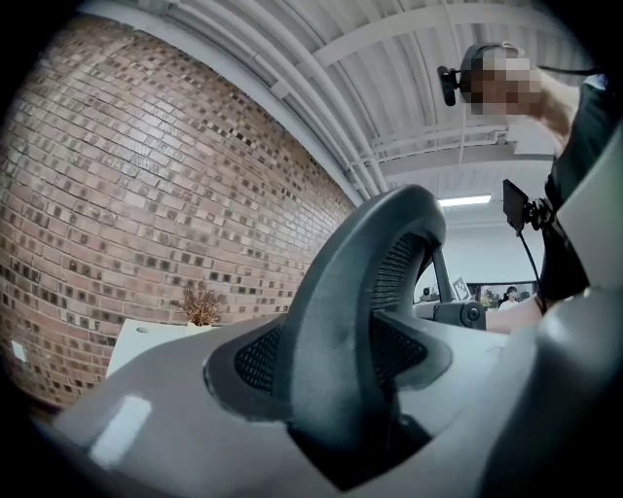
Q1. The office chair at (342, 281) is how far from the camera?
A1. 0.083 m

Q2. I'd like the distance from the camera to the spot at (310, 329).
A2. 0.075 m

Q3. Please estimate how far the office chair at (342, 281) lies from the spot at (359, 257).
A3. 0.018 m

